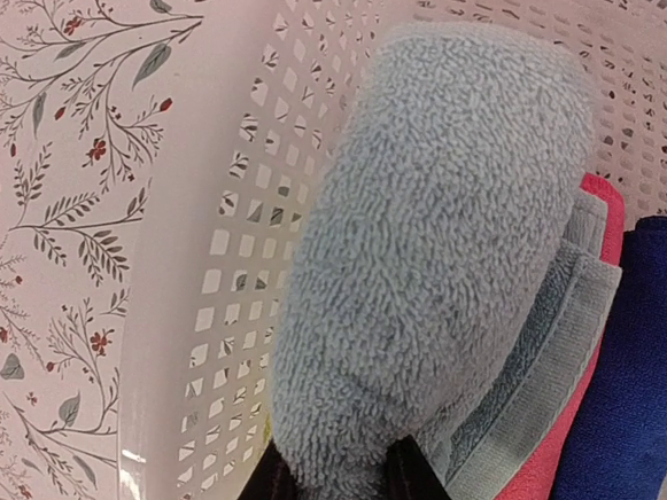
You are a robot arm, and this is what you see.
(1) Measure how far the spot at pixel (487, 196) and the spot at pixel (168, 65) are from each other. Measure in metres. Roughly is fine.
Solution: 0.20 meters
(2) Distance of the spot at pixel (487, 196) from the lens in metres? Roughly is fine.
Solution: 0.07 meters
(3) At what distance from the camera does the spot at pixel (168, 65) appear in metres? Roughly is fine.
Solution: 0.19 meters
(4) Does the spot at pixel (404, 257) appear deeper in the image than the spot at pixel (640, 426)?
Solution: no
